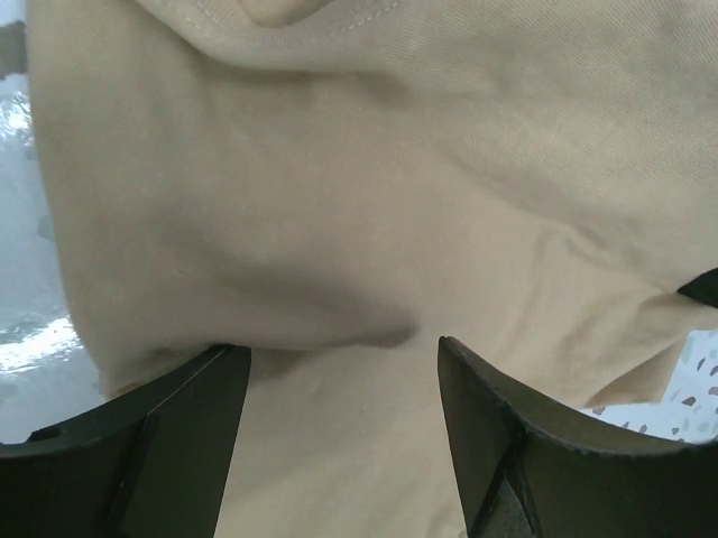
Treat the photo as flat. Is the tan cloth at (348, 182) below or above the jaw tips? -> above
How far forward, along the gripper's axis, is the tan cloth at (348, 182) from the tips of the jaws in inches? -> 1.6 inches
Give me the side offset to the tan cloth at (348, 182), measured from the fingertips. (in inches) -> right: 0.1 inches
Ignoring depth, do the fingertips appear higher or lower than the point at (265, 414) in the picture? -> higher
